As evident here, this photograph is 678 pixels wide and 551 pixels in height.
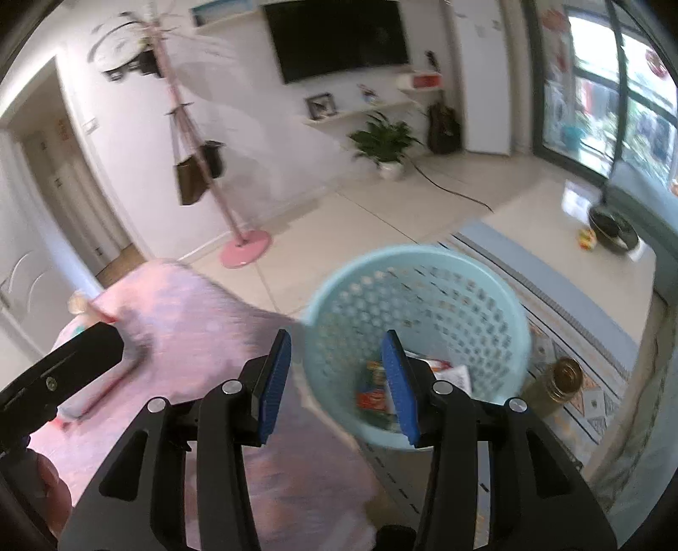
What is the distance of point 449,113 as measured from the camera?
1.930 meters

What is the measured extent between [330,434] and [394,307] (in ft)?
0.884

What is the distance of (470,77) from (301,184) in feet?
5.855

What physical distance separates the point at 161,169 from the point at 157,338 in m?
1.584

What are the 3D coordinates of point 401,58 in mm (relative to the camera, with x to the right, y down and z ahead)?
(499, -1710, 1483)

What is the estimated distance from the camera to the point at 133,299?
28.3 centimetres

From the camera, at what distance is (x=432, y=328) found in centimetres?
44.3

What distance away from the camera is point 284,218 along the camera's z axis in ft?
6.062

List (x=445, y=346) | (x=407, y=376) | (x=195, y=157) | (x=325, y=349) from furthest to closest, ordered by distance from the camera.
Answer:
(x=195, y=157) > (x=445, y=346) > (x=325, y=349) > (x=407, y=376)

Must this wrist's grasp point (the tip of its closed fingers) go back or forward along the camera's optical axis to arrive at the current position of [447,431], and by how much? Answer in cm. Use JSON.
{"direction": "back", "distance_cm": 7.3}

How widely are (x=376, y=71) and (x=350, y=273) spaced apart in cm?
196.9

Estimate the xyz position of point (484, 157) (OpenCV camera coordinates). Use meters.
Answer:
(1.391, -1.126, 2.032)

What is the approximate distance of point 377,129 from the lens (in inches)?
65.70

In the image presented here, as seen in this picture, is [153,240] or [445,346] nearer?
[445,346]

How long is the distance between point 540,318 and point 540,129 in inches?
102.92

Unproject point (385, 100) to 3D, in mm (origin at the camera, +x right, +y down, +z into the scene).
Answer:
(376, -1396, 1715)

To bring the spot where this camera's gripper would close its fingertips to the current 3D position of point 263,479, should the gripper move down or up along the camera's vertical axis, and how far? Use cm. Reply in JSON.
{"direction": "down", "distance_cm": 9.6}

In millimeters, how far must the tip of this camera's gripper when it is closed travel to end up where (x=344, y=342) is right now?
269

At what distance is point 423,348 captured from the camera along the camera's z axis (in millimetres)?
476

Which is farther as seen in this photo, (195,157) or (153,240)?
(153,240)

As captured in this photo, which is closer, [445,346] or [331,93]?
[445,346]

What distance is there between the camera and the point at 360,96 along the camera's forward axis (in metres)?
1.621

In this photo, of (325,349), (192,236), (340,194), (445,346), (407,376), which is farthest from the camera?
(340,194)

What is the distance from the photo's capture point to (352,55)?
1.342m

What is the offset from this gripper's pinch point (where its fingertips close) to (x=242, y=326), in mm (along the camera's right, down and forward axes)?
(-88, 9, 92)

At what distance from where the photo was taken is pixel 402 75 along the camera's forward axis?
1.577m

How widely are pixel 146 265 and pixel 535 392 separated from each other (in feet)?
2.069
